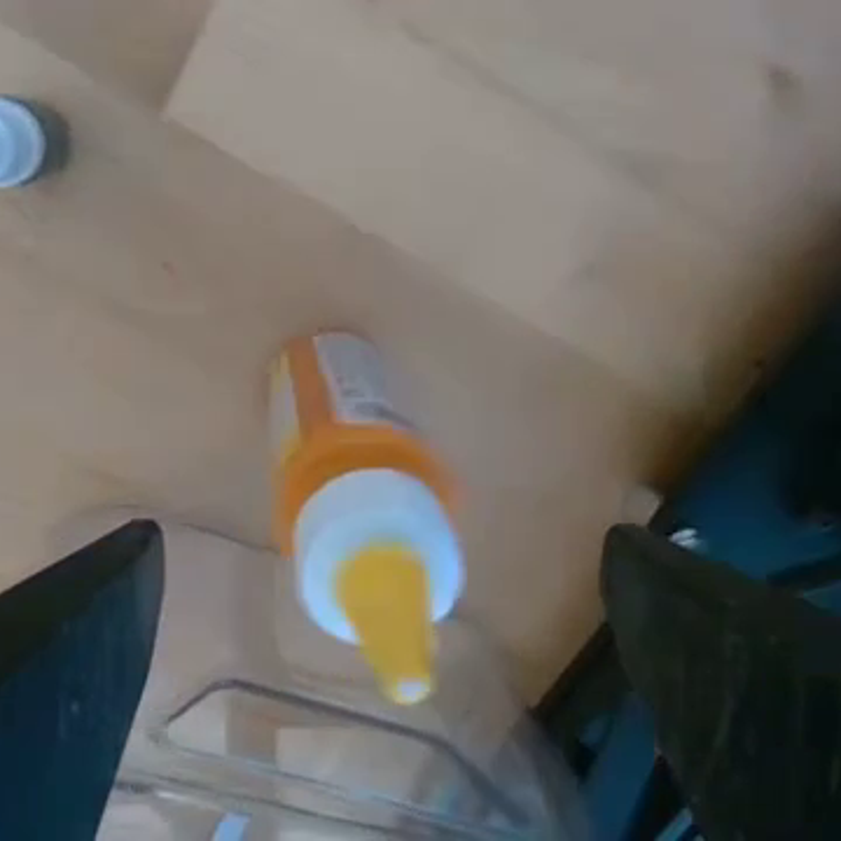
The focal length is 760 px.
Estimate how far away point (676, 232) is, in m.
0.20
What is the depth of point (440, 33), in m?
0.18
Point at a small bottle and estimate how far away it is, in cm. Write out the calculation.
Location: (3, 136)
Edges: (3, 96), (3, 185)
Span in pixels = 185 - 96 = 89 px
Physical span: about 1.7 cm
Distance = focal length * physical span / span in pixels = 760 * 1.7 / 89 = 14.5 cm
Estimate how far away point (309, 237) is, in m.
0.20
